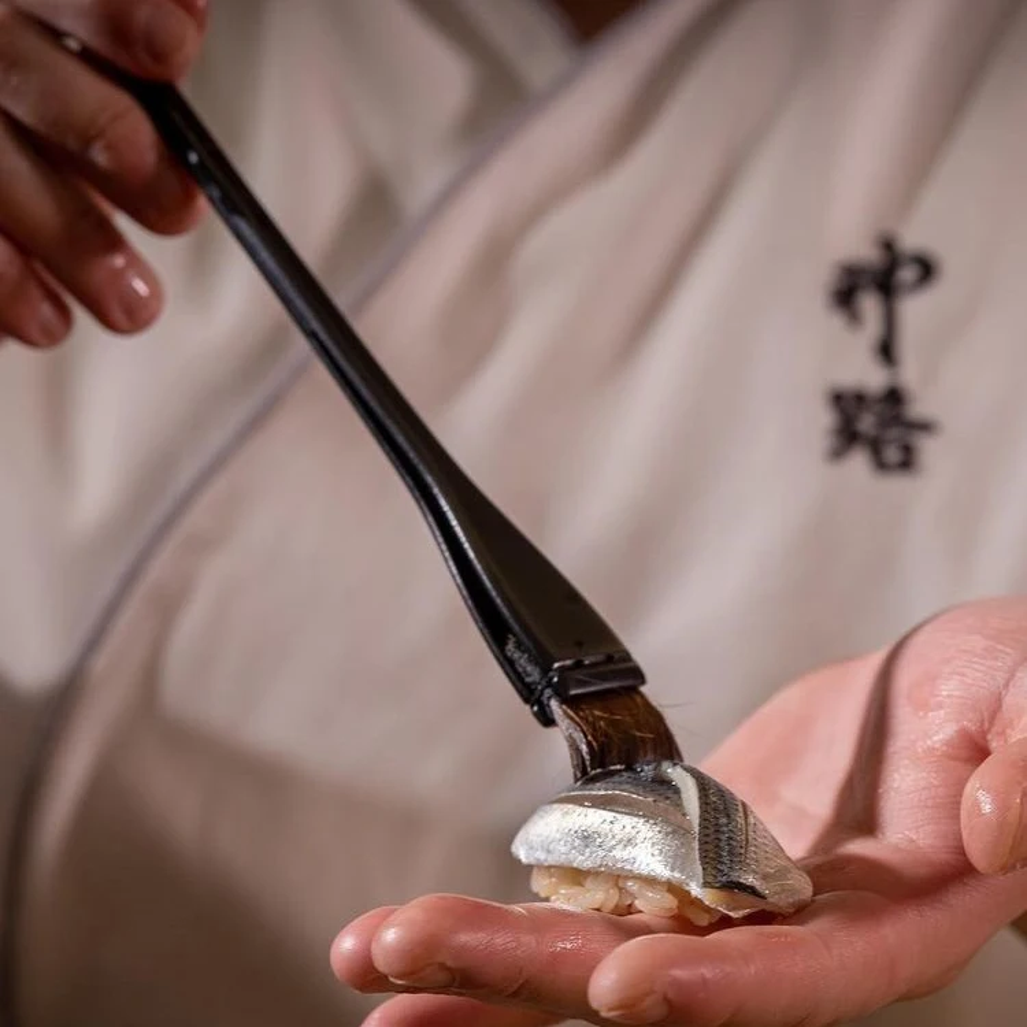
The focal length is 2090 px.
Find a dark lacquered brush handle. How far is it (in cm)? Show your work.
Pixel: (436, 481)
Opposite edges: (123, 75), (589, 689)
Apparent size = sqrt((589 - 123)**2 + (689 - 75)**2) = 771 px
True size ~ 14.5 cm
Depth = focal length * true size / apparent size = 2090 * 14.5 / 771 = 39.3 cm
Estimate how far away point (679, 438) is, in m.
0.569
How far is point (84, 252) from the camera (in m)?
0.487
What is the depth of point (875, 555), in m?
0.551
